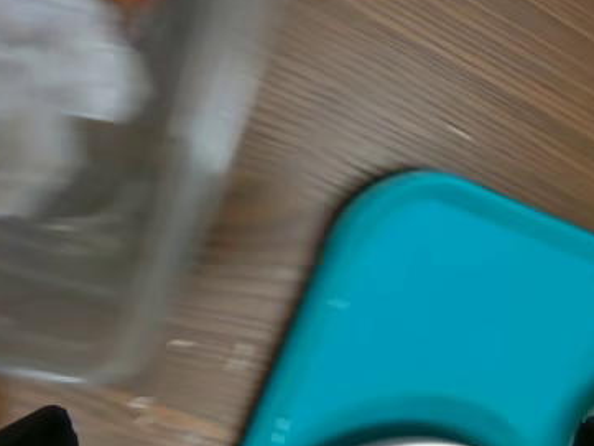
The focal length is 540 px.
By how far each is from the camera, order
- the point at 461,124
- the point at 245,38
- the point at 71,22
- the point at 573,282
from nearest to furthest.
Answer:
the point at 71,22
the point at 245,38
the point at 461,124
the point at 573,282

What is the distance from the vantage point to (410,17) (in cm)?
25.1

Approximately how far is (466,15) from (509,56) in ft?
0.10

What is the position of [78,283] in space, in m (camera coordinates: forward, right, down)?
(0.249, -0.100, 0.028)

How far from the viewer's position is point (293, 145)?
0.832 feet

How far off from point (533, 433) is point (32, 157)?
0.996 feet

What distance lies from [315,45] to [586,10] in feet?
0.46

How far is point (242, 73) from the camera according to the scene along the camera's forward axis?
24.4cm

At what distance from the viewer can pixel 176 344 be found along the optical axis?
262mm

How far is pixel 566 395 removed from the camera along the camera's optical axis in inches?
11.93

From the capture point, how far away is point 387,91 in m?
0.26

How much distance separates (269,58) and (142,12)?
0.06 m

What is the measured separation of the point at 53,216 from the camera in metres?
0.24

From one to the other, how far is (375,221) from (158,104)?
11.4 cm

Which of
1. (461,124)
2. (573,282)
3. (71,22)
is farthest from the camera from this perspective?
(573,282)

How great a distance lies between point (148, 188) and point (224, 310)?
0.224ft

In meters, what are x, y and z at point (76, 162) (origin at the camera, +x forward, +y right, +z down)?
(0.236, -0.095, -0.026)

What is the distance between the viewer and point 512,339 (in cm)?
29.0

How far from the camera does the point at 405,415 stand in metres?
0.29

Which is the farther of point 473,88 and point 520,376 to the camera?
point 520,376

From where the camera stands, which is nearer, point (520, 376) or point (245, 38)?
point (245, 38)

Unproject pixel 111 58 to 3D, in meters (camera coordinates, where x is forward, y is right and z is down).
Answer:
(0.224, -0.075, -0.067)

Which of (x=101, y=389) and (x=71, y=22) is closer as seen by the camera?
(x=71, y=22)
